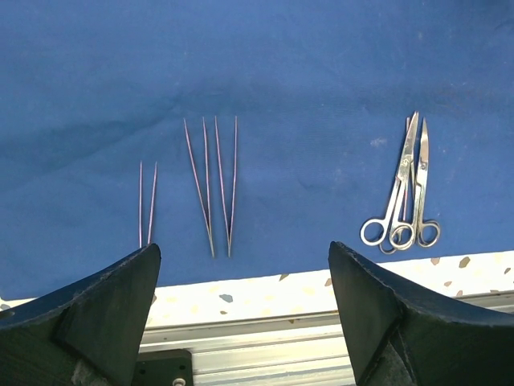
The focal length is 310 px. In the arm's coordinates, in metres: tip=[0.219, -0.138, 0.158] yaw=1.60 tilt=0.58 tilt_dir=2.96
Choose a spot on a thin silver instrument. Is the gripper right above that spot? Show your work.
Thin silver instrument: at (154, 185)
Going straight down, the gripper lands at: (229, 179)
Error right in the picture ~ -0.066 m
Error up in the picture ~ -0.004 m
Picture right, in the arm's axes = (cos(yaw), sin(yaw)) = (cos(1.60), sin(1.60)) = (-0.029, 1.000)
Picture up, in the arm's axes = (-sin(yaw), cos(yaw)) = (-1.000, -0.029)
Move = error right * picture right + error up * picture up = -0.066 * (-0.029, 1.000) + (-0.004) * (-1.000, -0.029) = (0.006, -0.066) m
Goal = tip + move = (0.219, -0.138) + (0.006, -0.066) = (0.225, -0.204) m
Length of the move = sqrt(0.006**2 + (-0.066)**2) = 0.066 m
Lined up (within 0.02 m)? 0.066 >= 0.02, so no
